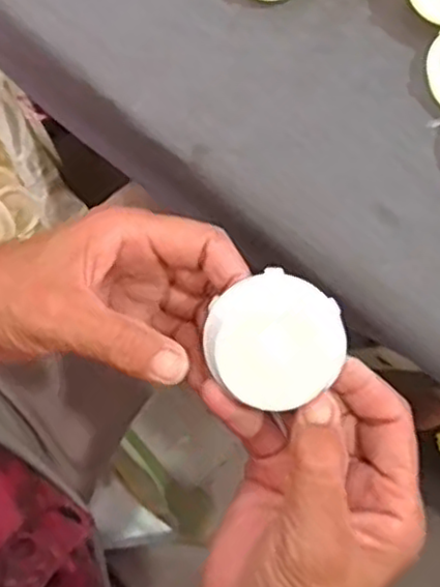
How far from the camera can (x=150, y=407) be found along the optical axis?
1035mm

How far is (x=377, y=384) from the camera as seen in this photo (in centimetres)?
31.9

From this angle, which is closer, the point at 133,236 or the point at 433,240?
the point at 133,236

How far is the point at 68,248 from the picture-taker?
0.303m

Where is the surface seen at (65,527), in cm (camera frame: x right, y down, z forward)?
(-9.0, 13.2, 43.2)

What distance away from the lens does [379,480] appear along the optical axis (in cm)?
31.7

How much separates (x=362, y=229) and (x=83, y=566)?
254 mm

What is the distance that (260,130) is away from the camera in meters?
0.381

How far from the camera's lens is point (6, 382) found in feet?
1.604

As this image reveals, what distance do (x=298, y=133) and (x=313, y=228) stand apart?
0.180 ft

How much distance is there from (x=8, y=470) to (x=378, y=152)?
280mm

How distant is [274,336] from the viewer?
0.301 meters

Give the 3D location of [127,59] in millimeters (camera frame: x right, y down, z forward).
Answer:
(-52, -132, 376)

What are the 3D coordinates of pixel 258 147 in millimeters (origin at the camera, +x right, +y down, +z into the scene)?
(21, -82, 379)

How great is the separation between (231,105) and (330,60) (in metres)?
0.064

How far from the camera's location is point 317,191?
37.8 centimetres

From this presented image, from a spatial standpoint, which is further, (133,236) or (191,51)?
(191,51)

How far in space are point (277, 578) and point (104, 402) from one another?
273 millimetres

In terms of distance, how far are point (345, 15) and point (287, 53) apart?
0.141 ft

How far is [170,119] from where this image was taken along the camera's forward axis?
376 millimetres
